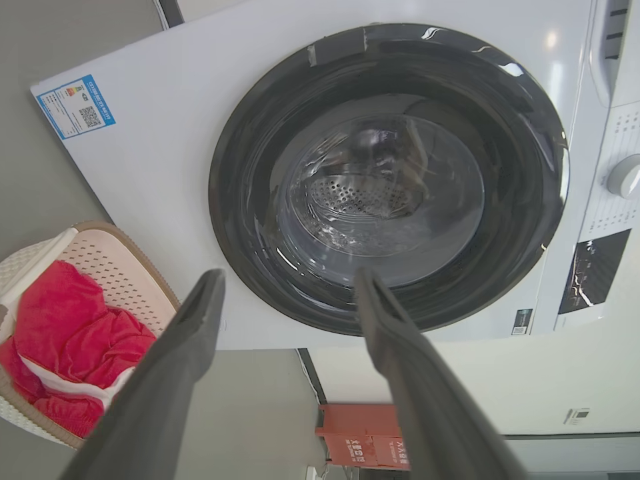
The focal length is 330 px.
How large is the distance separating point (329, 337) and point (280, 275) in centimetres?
19.4

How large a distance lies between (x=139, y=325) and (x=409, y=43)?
554 millimetres

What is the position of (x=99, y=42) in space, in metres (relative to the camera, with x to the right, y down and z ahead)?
(-0.433, -0.389, 0.578)

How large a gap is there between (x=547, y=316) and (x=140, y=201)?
72.8 centimetres

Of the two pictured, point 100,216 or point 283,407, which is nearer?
point 100,216

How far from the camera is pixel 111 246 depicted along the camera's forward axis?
43.2 centimetres

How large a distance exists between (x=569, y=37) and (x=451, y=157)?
0.17 metres

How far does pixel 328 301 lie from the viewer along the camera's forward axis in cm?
58.9

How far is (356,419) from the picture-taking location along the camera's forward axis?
1581 mm

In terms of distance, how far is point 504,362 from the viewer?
1.35m

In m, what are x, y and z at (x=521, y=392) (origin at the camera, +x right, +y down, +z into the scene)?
(0.865, 0.657, 1.463)

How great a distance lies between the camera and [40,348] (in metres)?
0.39

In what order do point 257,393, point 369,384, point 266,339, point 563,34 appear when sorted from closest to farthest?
point 563,34 < point 266,339 < point 257,393 < point 369,384

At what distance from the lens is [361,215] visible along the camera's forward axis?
54.3 centimetres

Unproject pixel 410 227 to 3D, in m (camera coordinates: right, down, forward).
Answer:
(0.145, -0.022, 0.541)

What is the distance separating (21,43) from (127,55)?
0.734 ft

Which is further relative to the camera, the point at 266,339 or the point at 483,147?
the point at 266,339

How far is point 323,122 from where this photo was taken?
0.42 meters

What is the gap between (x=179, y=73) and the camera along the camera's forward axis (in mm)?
391

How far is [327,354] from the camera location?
1.43 meters

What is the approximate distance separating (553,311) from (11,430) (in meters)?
0.83

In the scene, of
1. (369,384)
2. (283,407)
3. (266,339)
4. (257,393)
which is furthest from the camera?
(369,384)
